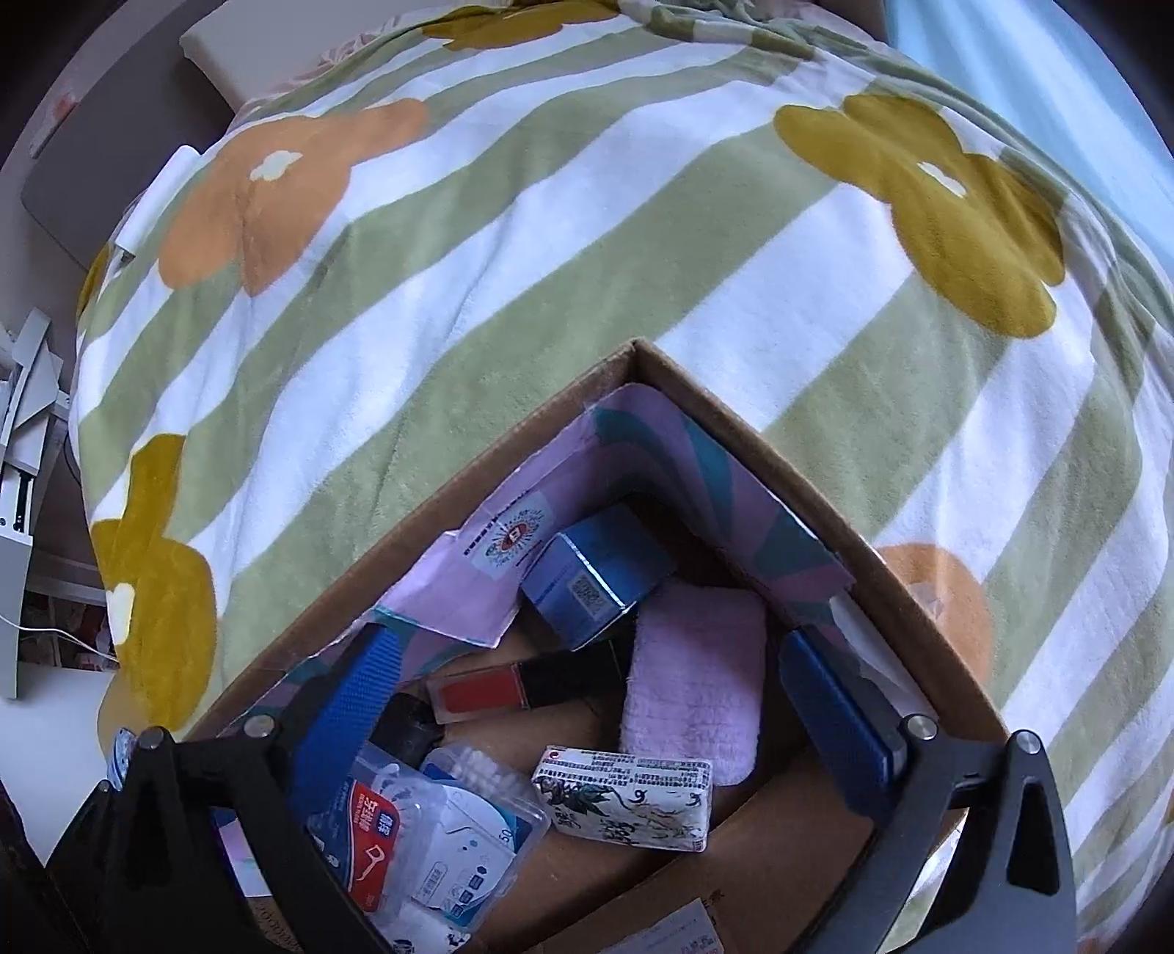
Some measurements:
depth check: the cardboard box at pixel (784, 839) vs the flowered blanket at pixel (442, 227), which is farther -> the flowered blanket
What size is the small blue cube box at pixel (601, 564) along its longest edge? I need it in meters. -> approximately 0.052 m
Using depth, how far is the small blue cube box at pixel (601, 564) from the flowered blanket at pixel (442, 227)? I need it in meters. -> approximately 0.233 m
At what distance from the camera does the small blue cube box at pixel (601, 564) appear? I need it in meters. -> approximately 0.159 m
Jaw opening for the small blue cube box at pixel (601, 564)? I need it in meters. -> approximately 0.037 m
